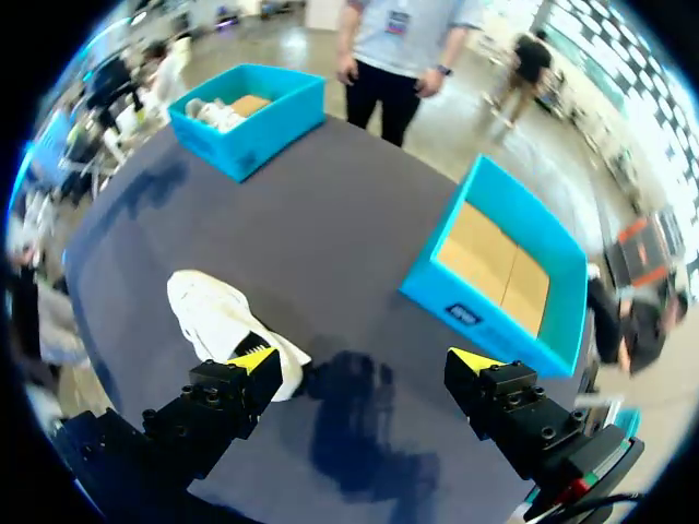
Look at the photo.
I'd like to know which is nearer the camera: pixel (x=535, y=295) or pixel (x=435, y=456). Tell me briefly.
Looking at pixel (x=535, y=295) and pixel (x=435, y=456), the camera sits closer to pixel (x=435, y=456).

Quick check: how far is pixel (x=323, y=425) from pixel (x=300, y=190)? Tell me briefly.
Straight-line distance, pixel (x=323, y=425) to pixel (x=300, y=190): 448 millimetres.

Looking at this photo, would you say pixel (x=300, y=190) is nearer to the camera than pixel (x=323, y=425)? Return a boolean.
False

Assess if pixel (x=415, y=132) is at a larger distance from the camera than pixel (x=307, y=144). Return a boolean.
True

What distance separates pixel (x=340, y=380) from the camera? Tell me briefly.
Pixel (x=340, y=380) is at a depth of 341 millimetres.

